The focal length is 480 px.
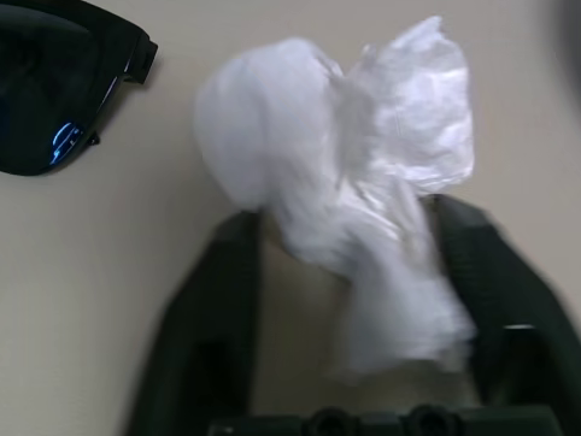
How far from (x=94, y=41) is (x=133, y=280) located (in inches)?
2.81

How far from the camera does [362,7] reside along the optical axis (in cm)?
15.3

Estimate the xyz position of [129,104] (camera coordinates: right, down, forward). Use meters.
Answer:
(-0.048, -0.034, 0.141)

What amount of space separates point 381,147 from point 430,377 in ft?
0.162

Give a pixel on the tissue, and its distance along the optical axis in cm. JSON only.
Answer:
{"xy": [342, 164], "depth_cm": 10.3}

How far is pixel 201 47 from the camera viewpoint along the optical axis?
0.149 m

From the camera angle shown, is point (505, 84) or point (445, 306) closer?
point (445, 306)

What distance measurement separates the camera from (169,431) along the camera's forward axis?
6.6 centimetres

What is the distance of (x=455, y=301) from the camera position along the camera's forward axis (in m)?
0.088

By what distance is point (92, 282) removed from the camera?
0.380ft

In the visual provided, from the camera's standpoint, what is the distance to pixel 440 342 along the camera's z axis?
0.083m

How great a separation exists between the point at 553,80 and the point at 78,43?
0.462 ft

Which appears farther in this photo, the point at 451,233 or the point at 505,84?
the point at 505,84

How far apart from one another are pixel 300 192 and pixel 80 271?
0.192 feet

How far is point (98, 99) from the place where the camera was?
0.134 m

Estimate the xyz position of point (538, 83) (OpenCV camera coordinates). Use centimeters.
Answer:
(7.5, -4.0, 13.6)

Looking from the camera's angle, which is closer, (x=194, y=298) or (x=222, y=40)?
(x=194, y=298)

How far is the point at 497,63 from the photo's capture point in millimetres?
140
